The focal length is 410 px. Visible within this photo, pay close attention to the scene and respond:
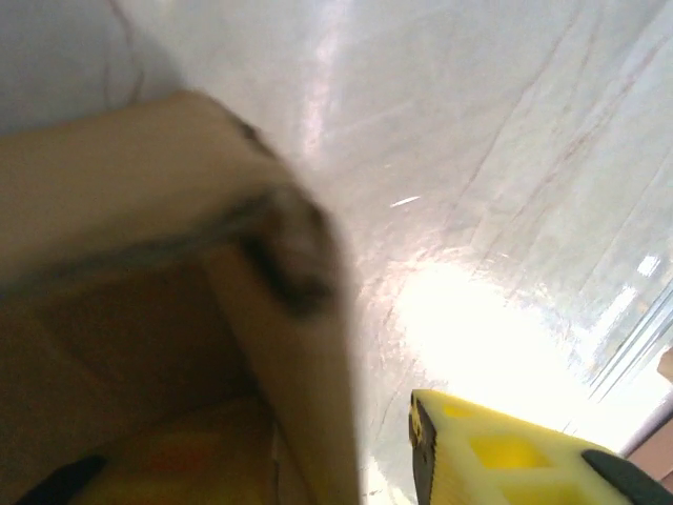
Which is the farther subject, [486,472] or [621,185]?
[621,185]

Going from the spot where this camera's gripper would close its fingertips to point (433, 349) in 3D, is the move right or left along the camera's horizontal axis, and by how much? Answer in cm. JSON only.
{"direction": "right", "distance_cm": 2.9}

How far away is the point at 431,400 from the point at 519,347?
0.305 feet

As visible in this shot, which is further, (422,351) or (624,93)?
(422,351)

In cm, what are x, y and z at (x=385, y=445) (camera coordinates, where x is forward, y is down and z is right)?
(14.5, 6.8, 1.9)

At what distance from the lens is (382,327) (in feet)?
0.33

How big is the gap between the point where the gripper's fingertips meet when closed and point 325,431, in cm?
2.2

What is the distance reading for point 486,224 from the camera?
99 mm

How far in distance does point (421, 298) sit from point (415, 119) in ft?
0.16

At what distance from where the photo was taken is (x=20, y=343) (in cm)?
5.7

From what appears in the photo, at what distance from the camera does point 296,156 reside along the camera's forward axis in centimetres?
6.3

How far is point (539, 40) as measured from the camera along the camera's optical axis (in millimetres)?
74

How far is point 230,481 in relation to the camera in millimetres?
59

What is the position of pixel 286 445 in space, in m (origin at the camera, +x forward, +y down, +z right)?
(0.075, 0.035, -0.008)

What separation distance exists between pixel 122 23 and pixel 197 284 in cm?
3.6

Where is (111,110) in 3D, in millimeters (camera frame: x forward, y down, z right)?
(47, -17, -25)

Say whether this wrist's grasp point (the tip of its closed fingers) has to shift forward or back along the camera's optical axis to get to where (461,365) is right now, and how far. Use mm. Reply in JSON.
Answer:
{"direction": "forward", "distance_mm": 47}

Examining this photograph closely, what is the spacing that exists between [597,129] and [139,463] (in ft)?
0.39

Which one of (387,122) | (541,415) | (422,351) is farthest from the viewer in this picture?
(541,415)

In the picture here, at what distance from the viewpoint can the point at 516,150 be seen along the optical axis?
0.09 meters

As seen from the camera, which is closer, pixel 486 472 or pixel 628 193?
pixel 486 472

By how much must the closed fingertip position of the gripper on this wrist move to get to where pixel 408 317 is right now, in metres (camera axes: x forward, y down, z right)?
(0.012, -0.019, 0.018)

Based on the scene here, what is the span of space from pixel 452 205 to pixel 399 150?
0.074 feet

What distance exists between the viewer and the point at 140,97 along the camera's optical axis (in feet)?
0.16

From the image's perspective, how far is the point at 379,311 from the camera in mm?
97

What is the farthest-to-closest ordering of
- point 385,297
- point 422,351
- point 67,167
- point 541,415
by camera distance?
point 541,415
point 422,351
point 385,297
point 67,167

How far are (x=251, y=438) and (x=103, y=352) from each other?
2.8cm
